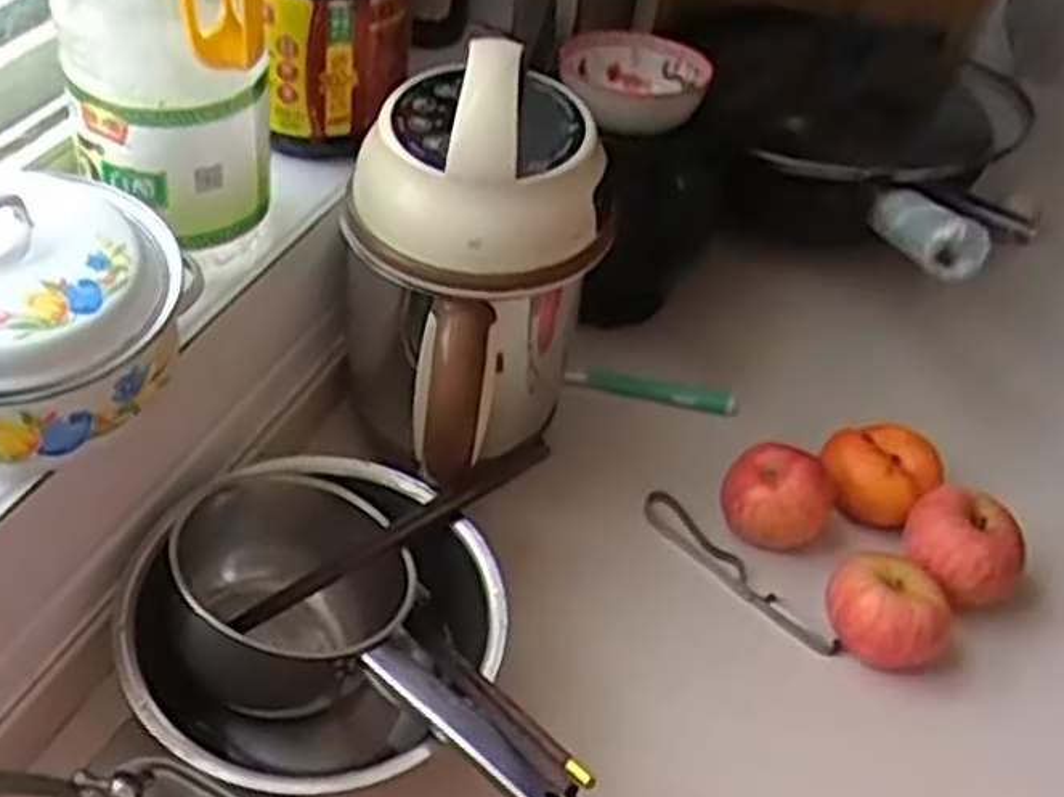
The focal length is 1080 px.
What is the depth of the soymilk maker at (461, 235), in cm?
69.1
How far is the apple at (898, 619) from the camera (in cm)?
69.9
